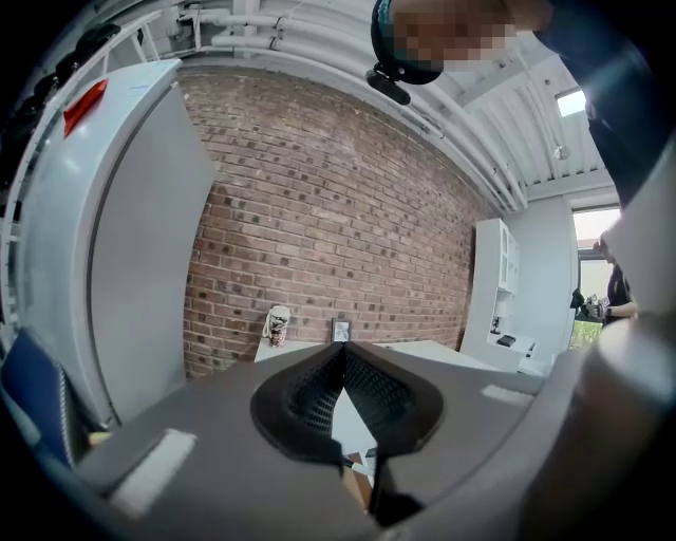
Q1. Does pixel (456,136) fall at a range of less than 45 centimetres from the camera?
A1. no

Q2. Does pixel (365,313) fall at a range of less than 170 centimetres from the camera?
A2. yes

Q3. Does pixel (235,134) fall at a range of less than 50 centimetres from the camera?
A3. no

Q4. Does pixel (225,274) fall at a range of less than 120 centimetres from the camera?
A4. yes

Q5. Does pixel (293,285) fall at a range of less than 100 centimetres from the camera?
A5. yes

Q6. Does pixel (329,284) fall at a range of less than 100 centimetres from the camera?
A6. yes

